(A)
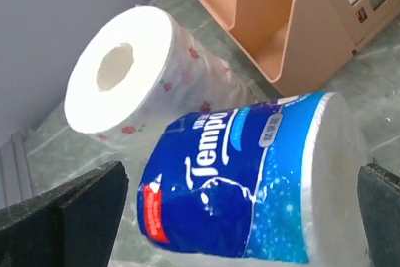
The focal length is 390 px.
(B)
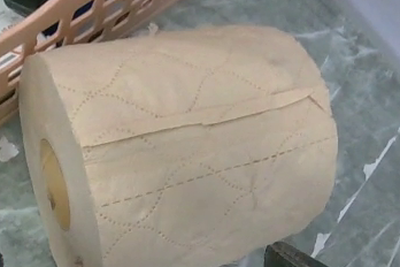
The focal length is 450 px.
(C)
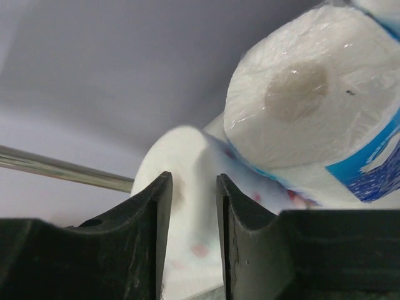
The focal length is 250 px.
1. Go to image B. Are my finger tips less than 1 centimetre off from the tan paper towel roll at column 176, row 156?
no
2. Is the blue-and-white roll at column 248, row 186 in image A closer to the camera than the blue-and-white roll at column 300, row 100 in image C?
no
